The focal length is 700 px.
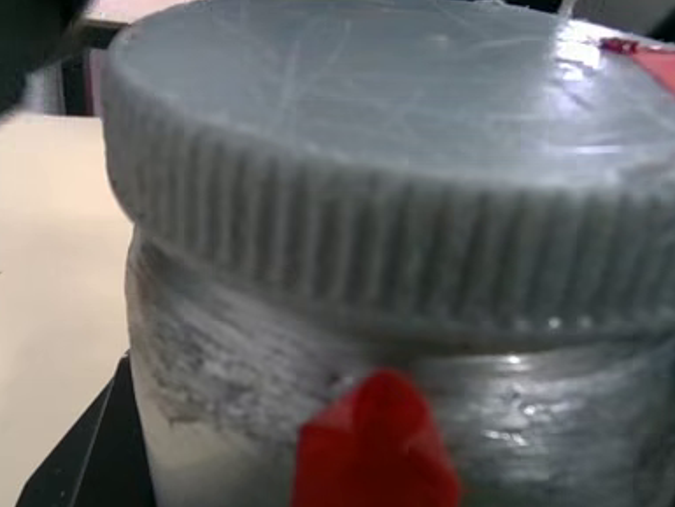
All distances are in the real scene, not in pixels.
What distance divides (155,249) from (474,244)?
0.086 ft

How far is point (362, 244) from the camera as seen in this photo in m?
0.05

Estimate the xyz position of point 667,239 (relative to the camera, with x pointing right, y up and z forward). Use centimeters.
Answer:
(2.5, 0.1, 5.3)

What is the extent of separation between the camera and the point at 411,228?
5.1 cm

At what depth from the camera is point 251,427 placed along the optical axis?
0.182ft

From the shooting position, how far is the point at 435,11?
0.244 ft

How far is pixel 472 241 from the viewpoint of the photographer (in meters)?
0.05

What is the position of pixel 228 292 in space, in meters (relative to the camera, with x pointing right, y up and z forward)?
(-0.009, -0.003, 0.056)

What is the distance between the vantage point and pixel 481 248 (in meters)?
0.05

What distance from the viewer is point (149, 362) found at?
2.29 inches

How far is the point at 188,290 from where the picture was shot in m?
0.06

